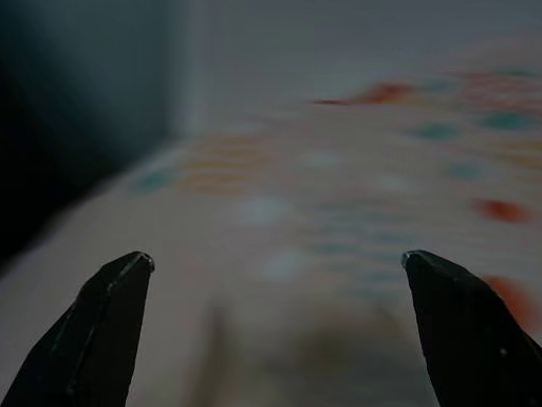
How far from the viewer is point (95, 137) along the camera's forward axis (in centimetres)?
90.2

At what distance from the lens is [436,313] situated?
96 mm

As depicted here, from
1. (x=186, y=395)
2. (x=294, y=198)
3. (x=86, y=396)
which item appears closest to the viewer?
(x=86, y=396)

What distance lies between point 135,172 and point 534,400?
0.872 ft

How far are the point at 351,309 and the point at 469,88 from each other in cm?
21.0

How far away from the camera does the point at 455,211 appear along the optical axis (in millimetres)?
231

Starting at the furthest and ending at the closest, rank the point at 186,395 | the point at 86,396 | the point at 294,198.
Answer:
the point at 294,198 > the point at 186,395 > the point at 86,396

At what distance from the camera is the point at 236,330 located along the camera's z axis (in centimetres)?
19.2

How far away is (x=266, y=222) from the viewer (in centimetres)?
23.4

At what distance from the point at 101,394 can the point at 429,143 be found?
0.251 meters

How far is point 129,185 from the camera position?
0.921ft

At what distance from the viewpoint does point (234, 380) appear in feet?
0.586

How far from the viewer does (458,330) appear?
86 mm

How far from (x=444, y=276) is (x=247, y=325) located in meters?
0.117

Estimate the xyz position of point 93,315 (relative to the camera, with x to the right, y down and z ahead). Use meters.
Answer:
(-0.033, 0.021, 0.077)

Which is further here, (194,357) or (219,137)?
(219,137)

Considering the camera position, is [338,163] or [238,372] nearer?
[238,372]

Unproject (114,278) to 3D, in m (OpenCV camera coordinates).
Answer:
(-0.033, 0.016, 0.088)

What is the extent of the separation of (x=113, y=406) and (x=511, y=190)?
23.0cm

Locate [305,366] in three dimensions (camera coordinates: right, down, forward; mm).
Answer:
(14, 68, 177)

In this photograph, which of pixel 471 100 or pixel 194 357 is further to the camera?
pixel 471 100

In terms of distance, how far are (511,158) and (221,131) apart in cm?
18.4

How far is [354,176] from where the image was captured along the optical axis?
257 millimetres
